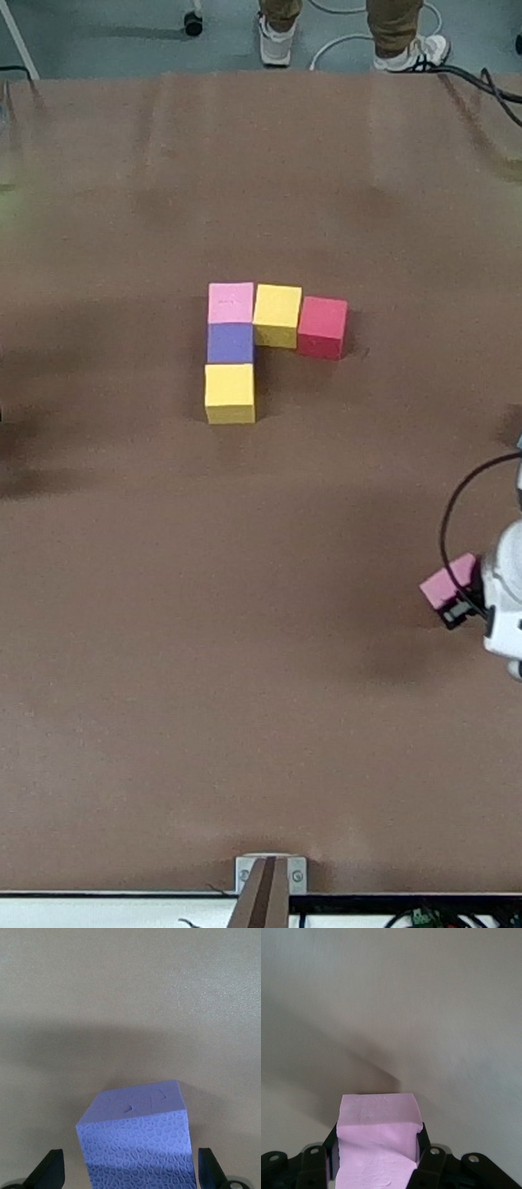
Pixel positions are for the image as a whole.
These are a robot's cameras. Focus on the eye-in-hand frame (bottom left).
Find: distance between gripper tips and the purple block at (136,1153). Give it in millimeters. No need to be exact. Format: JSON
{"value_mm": 36}
